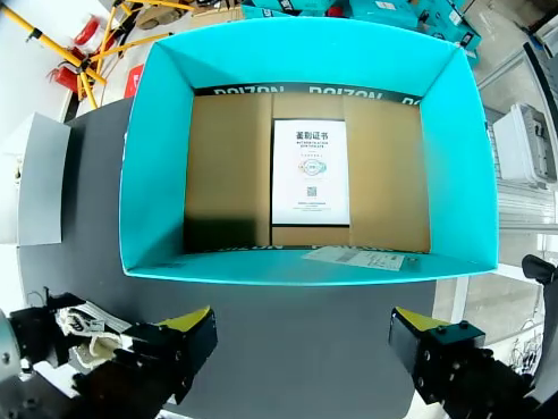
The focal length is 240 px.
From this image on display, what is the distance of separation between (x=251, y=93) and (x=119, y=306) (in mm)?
465

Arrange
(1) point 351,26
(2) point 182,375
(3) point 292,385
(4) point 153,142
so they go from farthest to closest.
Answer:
(3) point 292,385 > (4) point 153,142 > (1) point 351,26 > (2) point 182,375

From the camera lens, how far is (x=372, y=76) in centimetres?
29.7

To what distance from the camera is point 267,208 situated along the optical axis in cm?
35.3

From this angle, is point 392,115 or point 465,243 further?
point 392,115

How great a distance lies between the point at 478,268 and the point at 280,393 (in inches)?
14.70

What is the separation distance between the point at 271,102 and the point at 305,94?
56 millimetres

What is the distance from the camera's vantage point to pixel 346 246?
0.33 meters

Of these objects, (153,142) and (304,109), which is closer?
(153,142)

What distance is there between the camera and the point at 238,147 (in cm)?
36.2

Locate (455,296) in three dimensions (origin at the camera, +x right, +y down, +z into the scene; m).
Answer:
(0.957, 0.466, 0.979)

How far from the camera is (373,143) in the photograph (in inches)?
13.49

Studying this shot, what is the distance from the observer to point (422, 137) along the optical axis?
13.16 inches

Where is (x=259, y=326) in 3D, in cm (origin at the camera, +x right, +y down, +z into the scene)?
(-3.5, 18.2, 34.4)

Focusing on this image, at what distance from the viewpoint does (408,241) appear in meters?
0.33

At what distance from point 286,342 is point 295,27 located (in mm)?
445

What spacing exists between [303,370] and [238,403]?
0.509 ft

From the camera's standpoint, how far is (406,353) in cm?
8.2

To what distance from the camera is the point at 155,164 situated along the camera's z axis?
0.28 meters

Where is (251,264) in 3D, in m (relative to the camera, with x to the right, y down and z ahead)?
(-0.030, 0.056, 0.244)

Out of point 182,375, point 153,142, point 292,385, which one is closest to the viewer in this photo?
point 182,375

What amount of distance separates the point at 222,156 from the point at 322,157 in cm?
15.4
